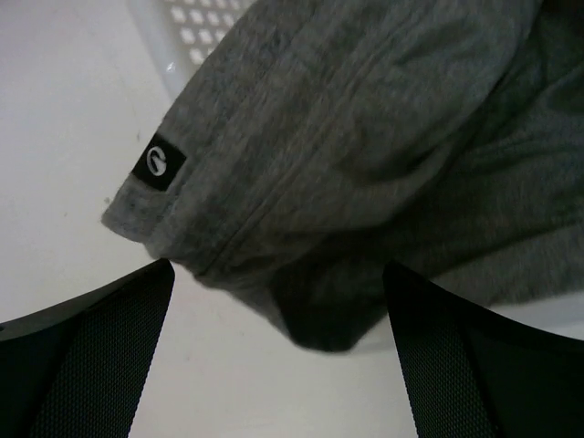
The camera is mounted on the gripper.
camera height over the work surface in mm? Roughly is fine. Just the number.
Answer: 266
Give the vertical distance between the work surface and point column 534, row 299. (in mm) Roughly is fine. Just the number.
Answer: 99
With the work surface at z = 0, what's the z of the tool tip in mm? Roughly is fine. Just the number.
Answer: 138
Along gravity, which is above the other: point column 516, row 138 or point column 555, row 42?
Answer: point column 516, row 138
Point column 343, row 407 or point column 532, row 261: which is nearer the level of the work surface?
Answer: point column 343, row 407
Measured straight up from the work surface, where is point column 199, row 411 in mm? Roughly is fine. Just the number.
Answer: 0
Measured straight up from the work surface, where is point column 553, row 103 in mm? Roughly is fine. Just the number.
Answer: 39
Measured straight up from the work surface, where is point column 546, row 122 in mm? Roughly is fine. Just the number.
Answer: 44
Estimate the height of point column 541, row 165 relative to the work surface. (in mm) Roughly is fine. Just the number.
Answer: 57
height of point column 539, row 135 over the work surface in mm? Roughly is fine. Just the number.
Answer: 48
